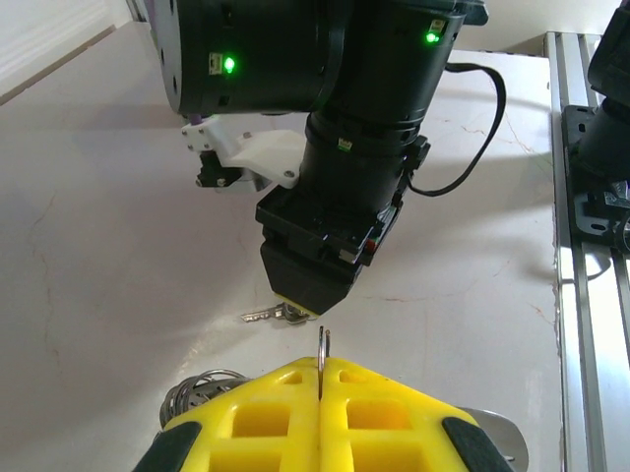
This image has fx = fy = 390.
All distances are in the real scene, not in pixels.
The distance from point <163, 396> to point <498, 35> is 663 mm.
Checking point <163, 396> against point <279, 205>, the one with less depth is point <279, 205>.
Relative to the camera, point <33, 266> sits at a depth of 344 mm.
From the camera's viewpoint, the farther of point <46, 329> and point <498, 35> is point <498, 35>.
The camera's distance to point <233, 242> comes out to 347 mm.
The camera's distance to point <403, 186> comes out to 221 mm.
Taking depth into account, point <46, 329> and point <279, 205> are 233 mm apart.
